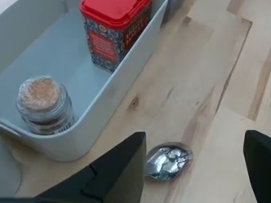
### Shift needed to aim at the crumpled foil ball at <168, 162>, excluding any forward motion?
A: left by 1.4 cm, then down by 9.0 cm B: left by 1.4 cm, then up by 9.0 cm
A

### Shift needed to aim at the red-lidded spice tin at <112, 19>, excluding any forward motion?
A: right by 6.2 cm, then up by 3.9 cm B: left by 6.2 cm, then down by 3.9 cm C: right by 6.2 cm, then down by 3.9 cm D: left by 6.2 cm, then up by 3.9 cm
D

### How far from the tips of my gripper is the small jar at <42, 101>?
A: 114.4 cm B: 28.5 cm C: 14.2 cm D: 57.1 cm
C

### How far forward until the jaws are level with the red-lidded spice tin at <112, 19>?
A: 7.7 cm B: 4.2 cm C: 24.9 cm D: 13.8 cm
D

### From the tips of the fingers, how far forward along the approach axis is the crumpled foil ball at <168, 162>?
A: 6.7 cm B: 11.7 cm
B

